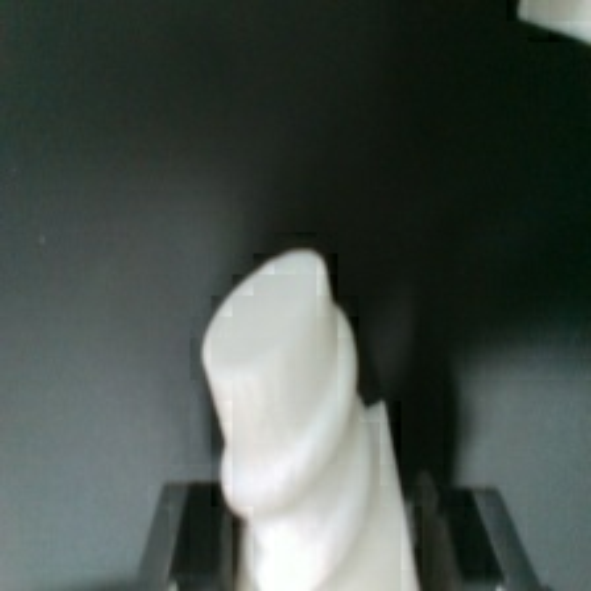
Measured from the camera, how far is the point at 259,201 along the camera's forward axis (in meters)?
0.080

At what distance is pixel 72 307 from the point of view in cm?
8.6

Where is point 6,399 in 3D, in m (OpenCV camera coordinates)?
(-0.063, 0.013, 0.090)

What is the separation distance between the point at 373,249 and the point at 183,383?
0.044 meters

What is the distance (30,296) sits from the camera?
85mm

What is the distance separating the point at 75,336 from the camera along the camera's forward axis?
3.44 inches

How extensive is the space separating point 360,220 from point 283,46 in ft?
0.077

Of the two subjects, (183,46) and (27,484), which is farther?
(27,484)

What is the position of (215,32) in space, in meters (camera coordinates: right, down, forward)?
(-0.015, -0.025, 0.073)

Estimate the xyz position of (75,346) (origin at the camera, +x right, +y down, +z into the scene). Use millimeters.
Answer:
(-47, 7, 88)

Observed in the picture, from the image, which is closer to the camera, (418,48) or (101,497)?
(418,48)

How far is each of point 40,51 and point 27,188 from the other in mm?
16

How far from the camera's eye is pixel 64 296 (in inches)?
3.36

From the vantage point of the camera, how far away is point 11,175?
0.261 feet

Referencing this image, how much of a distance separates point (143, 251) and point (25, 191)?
0.023 m

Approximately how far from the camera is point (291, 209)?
8.1 centimetres

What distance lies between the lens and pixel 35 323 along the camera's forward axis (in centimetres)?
8.7

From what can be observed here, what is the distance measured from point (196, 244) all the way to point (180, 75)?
0.060 ft

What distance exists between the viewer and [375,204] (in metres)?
0.080

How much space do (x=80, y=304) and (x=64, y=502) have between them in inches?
1.17
